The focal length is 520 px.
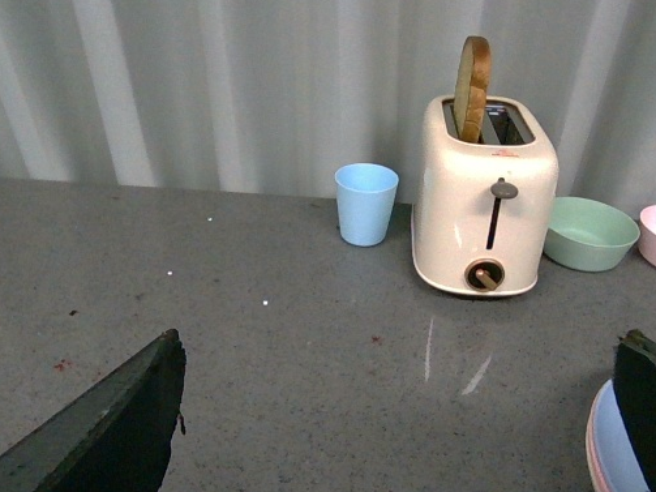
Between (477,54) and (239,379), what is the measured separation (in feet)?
1.28

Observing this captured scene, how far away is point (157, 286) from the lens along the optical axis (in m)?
0.58

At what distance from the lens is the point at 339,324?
1.726ft

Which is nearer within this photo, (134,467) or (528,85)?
(134,467)

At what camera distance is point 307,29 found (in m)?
0.65

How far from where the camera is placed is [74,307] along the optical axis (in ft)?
1.80

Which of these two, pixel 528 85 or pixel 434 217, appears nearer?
pixel 434 217

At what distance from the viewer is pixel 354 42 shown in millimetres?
627

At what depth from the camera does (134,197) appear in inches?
29.79

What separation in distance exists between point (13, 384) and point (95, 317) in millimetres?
96

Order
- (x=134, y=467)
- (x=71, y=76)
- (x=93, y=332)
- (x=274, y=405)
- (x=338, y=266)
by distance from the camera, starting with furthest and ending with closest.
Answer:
(x=71, y=76) → (x=338, y=266) → (x=93, y=332) → (x=274, y=405) → (x=134, y=467)

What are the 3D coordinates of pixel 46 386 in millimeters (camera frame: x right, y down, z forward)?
(-243, 121, 458)

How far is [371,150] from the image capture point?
2.372 feet

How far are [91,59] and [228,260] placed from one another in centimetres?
32.6

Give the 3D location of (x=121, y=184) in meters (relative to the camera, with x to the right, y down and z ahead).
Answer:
(-0.307, -0.092, 0.788)

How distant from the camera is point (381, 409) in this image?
0.43 m

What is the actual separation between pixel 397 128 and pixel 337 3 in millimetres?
188

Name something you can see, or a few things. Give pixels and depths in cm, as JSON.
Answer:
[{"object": "pink plate", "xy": [601, 480], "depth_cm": 34.0}]
